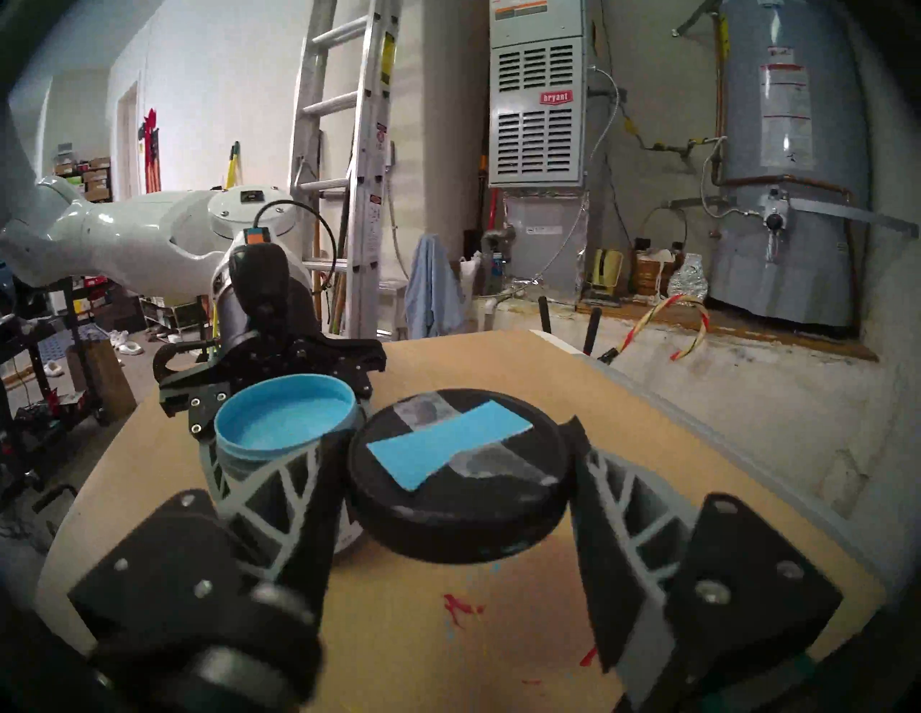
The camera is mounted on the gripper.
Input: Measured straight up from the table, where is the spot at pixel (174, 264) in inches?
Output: 5.1 inches
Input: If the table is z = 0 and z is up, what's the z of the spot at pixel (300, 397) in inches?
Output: 2.9 inches
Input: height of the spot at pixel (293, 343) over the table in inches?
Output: 3.3 inches
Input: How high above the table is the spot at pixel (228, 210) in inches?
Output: 6.7 inches
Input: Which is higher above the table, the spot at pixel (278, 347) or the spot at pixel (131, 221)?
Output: the spot at pixel (131, 221)
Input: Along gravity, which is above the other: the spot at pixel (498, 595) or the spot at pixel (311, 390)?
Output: the spot at pixel (311, 390)
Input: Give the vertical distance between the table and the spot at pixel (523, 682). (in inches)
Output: 0.0 inches
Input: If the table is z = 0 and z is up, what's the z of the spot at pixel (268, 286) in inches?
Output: 4.9 inches
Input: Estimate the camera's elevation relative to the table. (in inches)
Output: 6.5 inches
